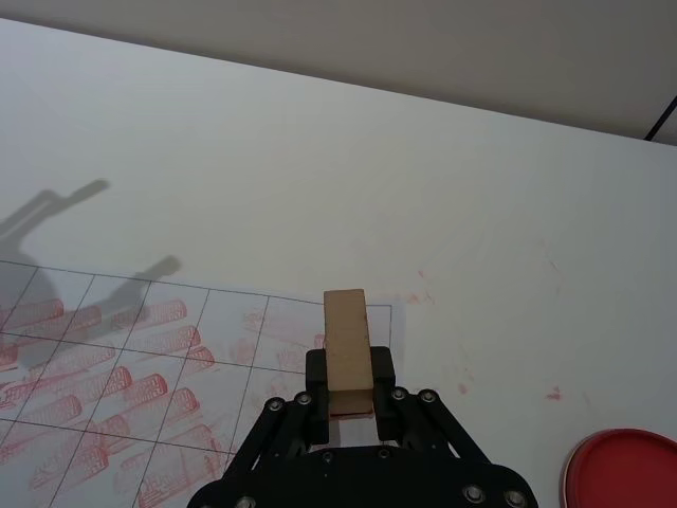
Prompt: the depth at the stamp located at (x=348, y=341)?
Response: about 16.5 cm

Prompt: Which one is farther, camera-wise: pixel (x=278, y=18) or pixel (x=187, y=451)?
Response: pixel (x=278, y=18)

Prompt: Depth to pixel (x=611, y=306), please.
Response: about 22.1 cm

Prompt: Straight-line distance, the stamp located at (x=348, y=341) to pixel (x=611, y=306)?
Response: about 15.3 cm

Prompt: How long would a straight line from pixel (x=110, y=395) to pixel (x=187, y=451) be?
Response: about 4.9 cm

